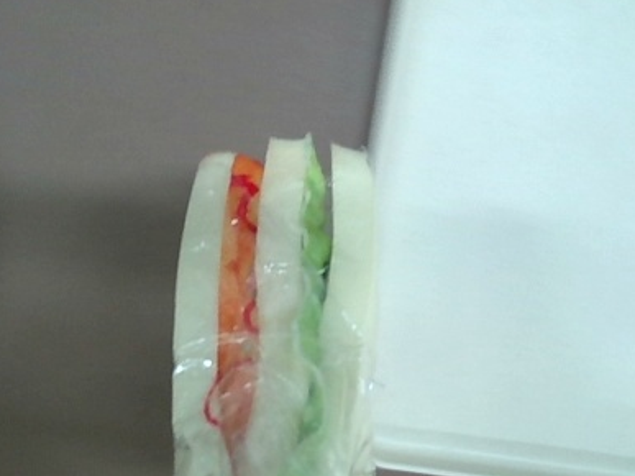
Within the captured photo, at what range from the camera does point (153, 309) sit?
317mm

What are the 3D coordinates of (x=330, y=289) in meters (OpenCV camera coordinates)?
(0.003, 0.011, 0.135)

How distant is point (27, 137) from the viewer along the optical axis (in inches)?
12.11

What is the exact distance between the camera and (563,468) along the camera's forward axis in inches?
12.58

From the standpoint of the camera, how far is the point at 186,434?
0.399 feet

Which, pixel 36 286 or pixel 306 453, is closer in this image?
pixel 306 453

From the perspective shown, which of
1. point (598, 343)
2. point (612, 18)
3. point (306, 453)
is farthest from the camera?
point (598, 343)

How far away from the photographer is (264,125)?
30.4 centimetres

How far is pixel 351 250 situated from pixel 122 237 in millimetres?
201

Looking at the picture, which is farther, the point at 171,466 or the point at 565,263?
the point at 171,466

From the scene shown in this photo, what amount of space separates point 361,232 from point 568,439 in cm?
23.7

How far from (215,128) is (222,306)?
187mm

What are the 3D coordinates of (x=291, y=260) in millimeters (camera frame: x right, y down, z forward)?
(-5, 5, 136)

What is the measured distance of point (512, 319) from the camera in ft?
1.018

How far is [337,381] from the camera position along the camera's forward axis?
127mm

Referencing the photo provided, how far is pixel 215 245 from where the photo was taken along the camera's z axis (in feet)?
0.457

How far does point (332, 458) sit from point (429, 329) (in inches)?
7.78

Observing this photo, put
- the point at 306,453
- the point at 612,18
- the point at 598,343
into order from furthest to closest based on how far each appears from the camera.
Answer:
the point at 598,343
the point at 612,18
the point at 306,453

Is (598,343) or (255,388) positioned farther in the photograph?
(598,343)

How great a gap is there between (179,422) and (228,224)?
1.71 inches

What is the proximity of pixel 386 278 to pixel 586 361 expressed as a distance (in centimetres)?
11.1

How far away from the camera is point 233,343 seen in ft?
0.422

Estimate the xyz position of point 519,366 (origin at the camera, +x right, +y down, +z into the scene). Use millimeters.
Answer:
(102, 65, 313)
